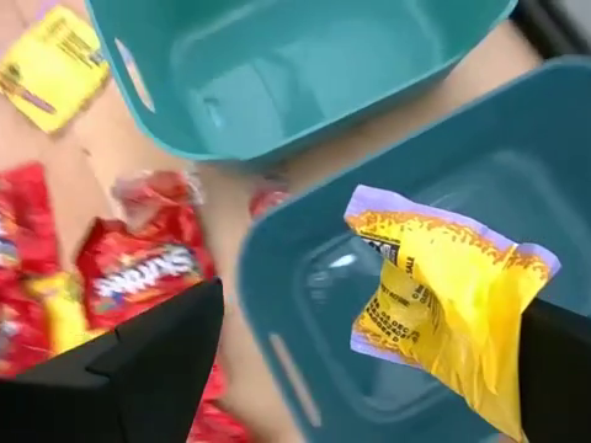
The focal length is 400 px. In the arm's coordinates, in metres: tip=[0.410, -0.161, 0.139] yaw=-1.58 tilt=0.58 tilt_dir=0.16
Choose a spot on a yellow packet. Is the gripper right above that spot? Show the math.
Yellow packet: at (448, 295)
Spot straight below the gripper: (356, 303)
Offset right in the image ≈ 0.022 m
Offset up in the image ≈ -0.002 m
Image right, in the arm's axes = (cos(yaw), sin(yaw)) = (cos(-1.58), sin(-1.58)) = (-0.009, -1.000)
Image up, in the arm's axes = (-sin(yaw), cos(yaw)) = (1.000, -0.009)
Move = offset right × image right + offset up × image up = 0.022 × (-0.009, -1.000) + (-0.002) × (1.000, -0.009) = (-0.002, -0.022) m
New position = tip + move = (0.410, -0.161) + (-0.002, -0.022) = (0.408, -0.183) m
Length of the move = √((-0.002)² + (-0.022)²) = 0.022 m
Lined up (within 0.02 m)? 0.022 ≥ 0.02, so no
